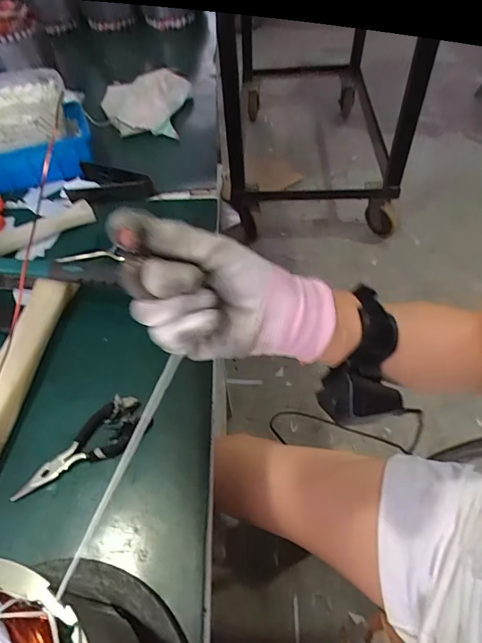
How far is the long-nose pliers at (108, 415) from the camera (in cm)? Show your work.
Opposite edges: (14, 502), (123, 396)
True size across the view ≈ 13.9 cm
Size in the image = √((123 - 14)² + (502 - 396)²) = 152 px
Focal length ≈ 420 px
Distance from the camera = focal length · true size / size in the image = 420 · 13.9 / 152 = 38.4 cm
